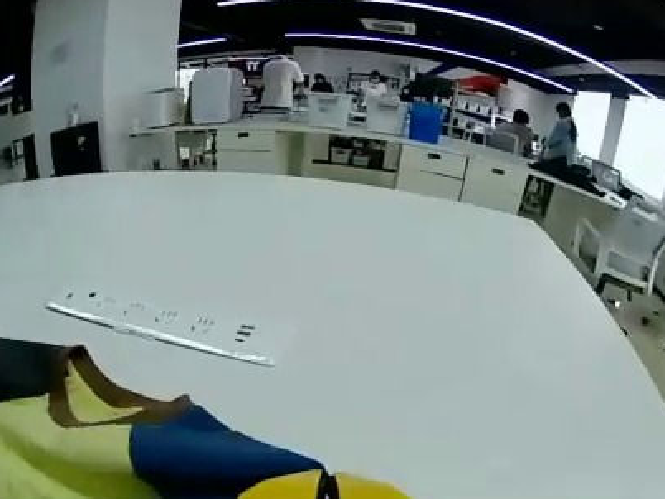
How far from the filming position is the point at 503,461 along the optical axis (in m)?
0.194

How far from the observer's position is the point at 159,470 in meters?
0.137

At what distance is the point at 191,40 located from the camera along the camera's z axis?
540.1cm

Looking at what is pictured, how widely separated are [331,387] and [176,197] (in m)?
0.561

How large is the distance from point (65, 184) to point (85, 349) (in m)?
0.882

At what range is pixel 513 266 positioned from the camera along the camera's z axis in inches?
19.76

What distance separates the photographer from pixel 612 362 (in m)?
0.303

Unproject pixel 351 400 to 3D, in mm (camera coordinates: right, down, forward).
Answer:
(15, 113, 243)

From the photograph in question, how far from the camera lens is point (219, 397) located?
23.2cm

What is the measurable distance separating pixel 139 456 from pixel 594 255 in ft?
7.242

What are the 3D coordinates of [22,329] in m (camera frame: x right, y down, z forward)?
(-0.341, 0.069, 0.263)

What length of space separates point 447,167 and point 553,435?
190.8cm

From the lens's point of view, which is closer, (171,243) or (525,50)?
(171,243)

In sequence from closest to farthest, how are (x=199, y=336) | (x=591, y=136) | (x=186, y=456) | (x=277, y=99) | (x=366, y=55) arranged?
(x=186, y=456) → (x=199, y=336) → (x=277, y=99) → (x=591, y=136) → (x=366, y=55)

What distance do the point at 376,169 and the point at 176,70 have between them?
2719 mm

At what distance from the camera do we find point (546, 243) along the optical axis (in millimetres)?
630

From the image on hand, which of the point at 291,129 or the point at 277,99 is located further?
the point at 277,99

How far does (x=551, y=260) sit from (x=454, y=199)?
1.517 metres

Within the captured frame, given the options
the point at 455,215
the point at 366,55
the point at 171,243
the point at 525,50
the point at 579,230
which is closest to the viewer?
the point at 171,243

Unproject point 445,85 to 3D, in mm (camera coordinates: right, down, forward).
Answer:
(1873, -2825, 5185)

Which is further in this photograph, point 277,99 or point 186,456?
point 277,99

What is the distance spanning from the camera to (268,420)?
219 millimetres

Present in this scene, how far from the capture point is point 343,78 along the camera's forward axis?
585.6 centimetres
